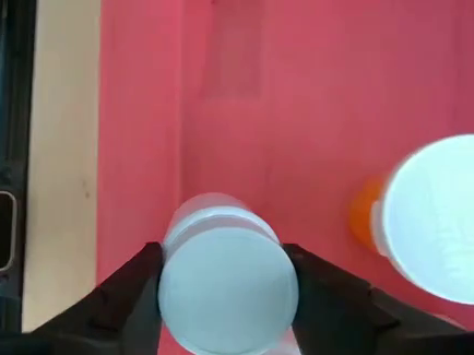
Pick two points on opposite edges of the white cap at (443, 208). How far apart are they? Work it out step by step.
Actual size: about 4.2 cm
Edge pixels: (443, 139), (443, 298)
Size in pixels = 298 - 139 = 159 px
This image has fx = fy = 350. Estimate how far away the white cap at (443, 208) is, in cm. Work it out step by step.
Depth = focal length * actual size / size in pixels = 350 * 4.2 / 159 = 9.2 cm
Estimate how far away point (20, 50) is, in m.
0.210
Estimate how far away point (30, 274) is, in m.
0.203
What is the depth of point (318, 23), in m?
0.169
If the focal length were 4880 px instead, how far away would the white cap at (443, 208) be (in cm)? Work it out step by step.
Depth = focal length * actual size / size in pixels = 4880 * 4.2 / 159 = 128.9 cm
